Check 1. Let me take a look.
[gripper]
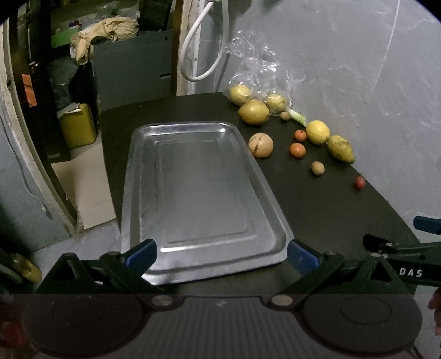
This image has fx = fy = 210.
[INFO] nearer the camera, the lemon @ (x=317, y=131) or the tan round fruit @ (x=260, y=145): the tan round fruit
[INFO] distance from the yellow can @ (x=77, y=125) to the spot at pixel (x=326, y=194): 169.5 centimeters
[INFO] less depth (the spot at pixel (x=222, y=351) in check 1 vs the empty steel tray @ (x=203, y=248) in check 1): the spot at pixel (x=222, y=351) in check 1
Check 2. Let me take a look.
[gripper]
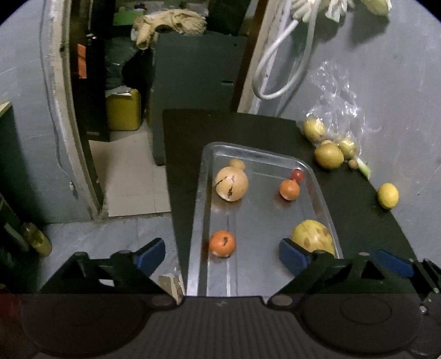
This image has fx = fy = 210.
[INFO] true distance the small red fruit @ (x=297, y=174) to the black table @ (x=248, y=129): 16.1 centimeters
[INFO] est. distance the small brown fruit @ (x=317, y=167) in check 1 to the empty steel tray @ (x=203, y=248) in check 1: 25.3 centimeters
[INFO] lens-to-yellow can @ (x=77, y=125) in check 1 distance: 124.7 centimeters
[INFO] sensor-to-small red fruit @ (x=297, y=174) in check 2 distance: 33.4 centimeters
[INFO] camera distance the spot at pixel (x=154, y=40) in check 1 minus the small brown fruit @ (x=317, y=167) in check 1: 49.1 centimeters
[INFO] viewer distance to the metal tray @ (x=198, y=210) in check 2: 24.3 centimeters
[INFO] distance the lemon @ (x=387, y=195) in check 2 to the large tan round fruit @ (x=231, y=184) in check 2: 36.0 centimeters
